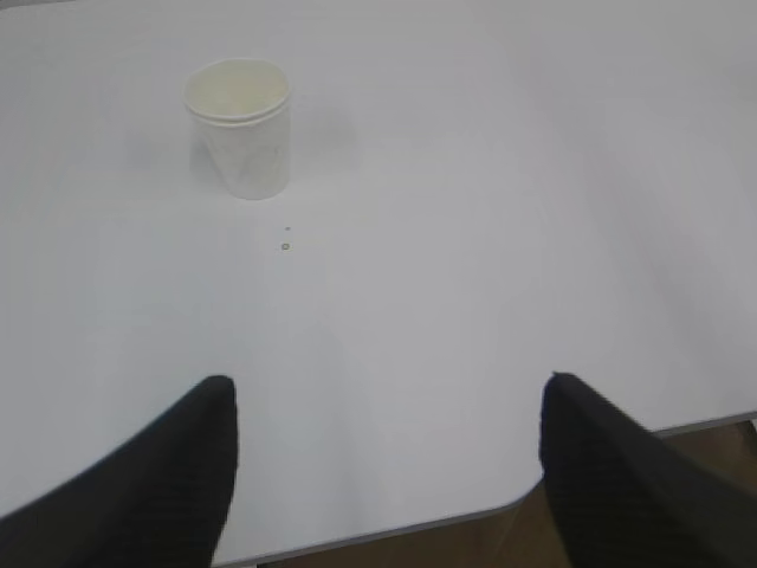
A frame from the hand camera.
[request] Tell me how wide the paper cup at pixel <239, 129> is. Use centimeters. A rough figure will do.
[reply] 7cm
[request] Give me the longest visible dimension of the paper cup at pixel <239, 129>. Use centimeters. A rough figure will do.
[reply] 10cm
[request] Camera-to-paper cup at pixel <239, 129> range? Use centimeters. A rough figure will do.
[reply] 40cm
